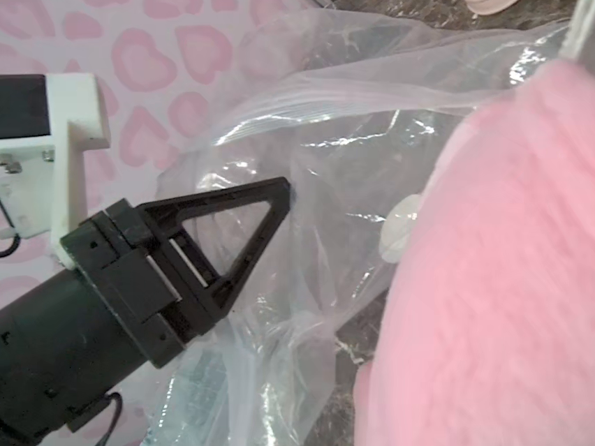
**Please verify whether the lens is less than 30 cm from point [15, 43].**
No

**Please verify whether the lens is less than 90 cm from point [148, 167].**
Yes

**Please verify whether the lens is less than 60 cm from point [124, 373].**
Yes

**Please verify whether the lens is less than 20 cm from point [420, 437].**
Yes

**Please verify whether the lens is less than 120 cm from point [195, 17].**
Yes

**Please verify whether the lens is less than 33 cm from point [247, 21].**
No

